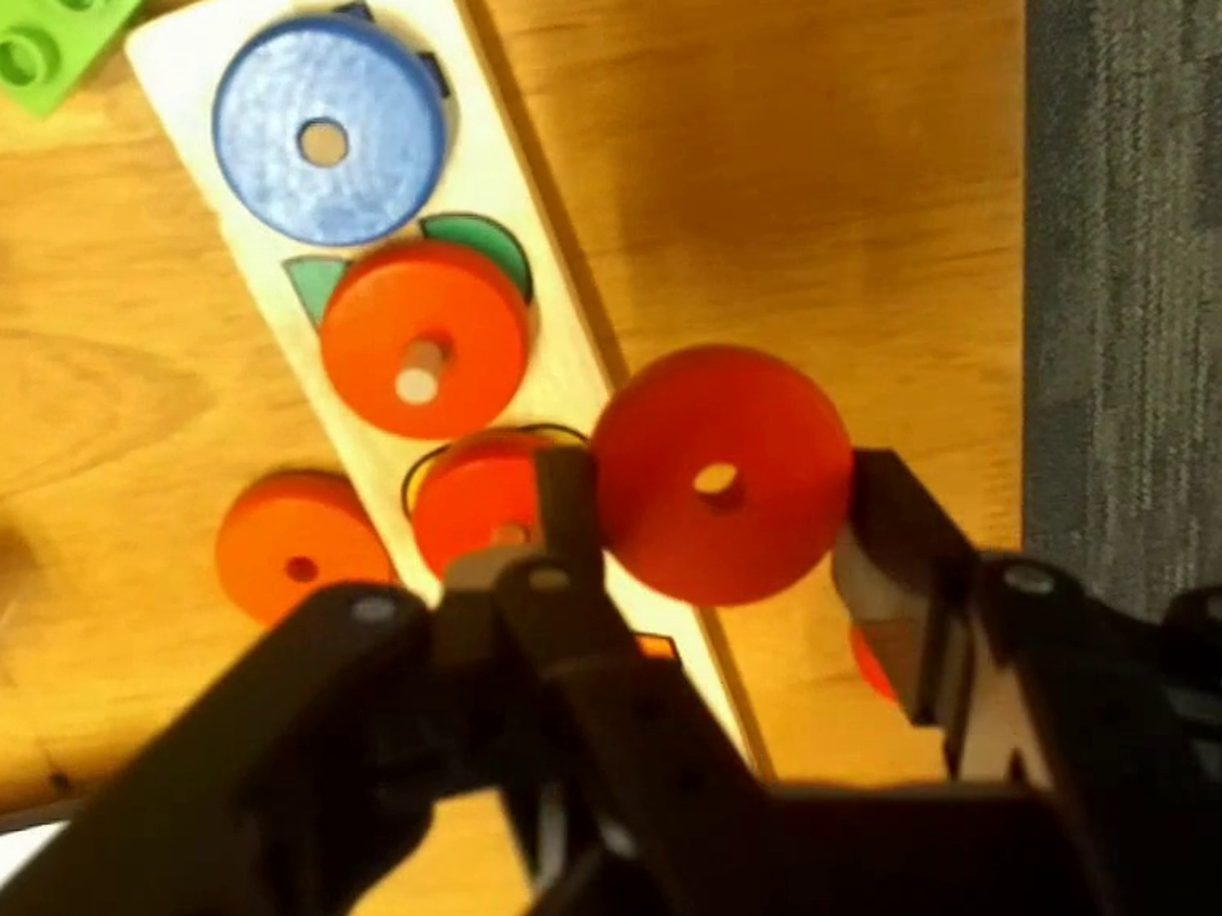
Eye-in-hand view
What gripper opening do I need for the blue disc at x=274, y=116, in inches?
1.4 inches

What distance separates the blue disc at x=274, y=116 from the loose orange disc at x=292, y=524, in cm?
8.8 centimetres

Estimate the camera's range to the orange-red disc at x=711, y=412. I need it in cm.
15.2 centimetres

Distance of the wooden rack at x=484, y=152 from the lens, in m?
0.193 metres

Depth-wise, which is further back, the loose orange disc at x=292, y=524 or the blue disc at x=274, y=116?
the loose orange disc

